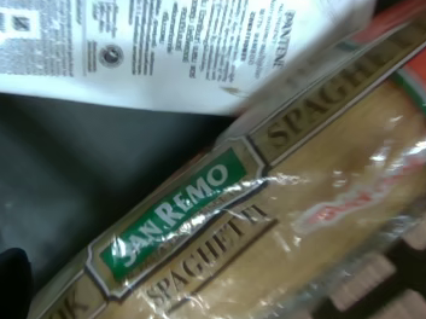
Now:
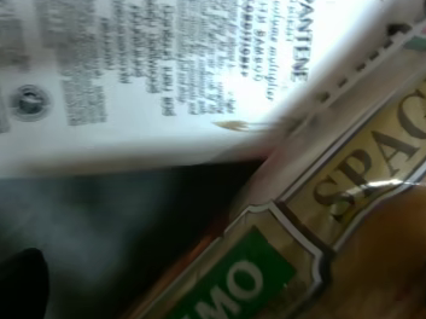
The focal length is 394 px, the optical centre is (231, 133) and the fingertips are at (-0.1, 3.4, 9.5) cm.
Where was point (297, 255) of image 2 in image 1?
[250, 164]
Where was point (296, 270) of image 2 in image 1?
[247, 172]
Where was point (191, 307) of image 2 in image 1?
[183, 188]
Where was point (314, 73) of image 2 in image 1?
[286, 64]
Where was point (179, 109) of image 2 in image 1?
[198, 74]
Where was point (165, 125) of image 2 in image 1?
[189, 83]
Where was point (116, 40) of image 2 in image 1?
[169, 26]
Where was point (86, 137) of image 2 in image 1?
[139, 83]
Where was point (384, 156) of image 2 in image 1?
[308, 112]
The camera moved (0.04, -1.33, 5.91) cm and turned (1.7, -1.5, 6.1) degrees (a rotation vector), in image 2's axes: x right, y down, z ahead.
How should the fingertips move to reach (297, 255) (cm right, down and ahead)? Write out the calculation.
Match in image 1: (250, 164)
Lens distortion: small
With the camera's turn undone = (250, 164) rotated by (-1.7, 1.5, -6.1) degrees = (264, 173)
Shift in y = 173 − 255 = -82 px
Pixels from centre = 173 − 133 = 40 px
Depth = (focal length × move down − pixels from centre × move ahead) ÷ shift = (394 × (-1.33) − 40 × 5.91) ÷ (-82) = (-524.02 − 236.4) ÷ (-82) = -760.42 ÷ (-82) = 9.3 cm
Right of the camera = (x − centre x) × depth ÷ focal length = (297 − 231) × 9.3 ÷ 394 = 1.6 cm
Down from the camera = (y − centre y) × depth ÷ focal length = (255 − 133) × 9.3 ÷ 394 = 2.9 cm
From the fingertips = (right, down, depth) − fingertips = (1.6, 2.9, 9.3) − (-0.1, 3.4, 9.5) = (1.7, -0.5, -0.2) cm
If I closed now, would that point be between the fingertips? yes
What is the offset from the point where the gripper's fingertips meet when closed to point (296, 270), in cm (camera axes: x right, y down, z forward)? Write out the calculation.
Match in image 1: (247, 172)
Lens distortion: small
With the camera's turn undone = (247, 172) rotated by (-1.7, 1.5, -6.1) degrees = (262, 181)
Shift in y = 181 − 270 = -89 px
Pixels from centre = 181 − 133 = 48 px
Depth = (focal length × move down − pixels from centre × move ahead) ÷ shift = (394 × (-1.33) − 48 × 5.91) ÷ (-89) = (-524.02 − 283.68) ÷ (-89) = -807.7 ÷ (-89) = 9.1 cm
Right of the camera = (x − centre x) × depth ÷ focal length = (296 − 231) × 9.1 ÷ 394 = 1.5 cm
Down from the camera = (y − centre y) × depth ÷ focal length = (270 − 133) × 9.1 ÷ 394 = 3.2 cm
From the fingertips = (right, down, depth) − fingertips = (1.5, 3.2, 9.1) − (-0.1, 3.4, 9.5) = (1.6, -0.2, -0.4) cm
If I closed now, would that point be between the fingertips? yes
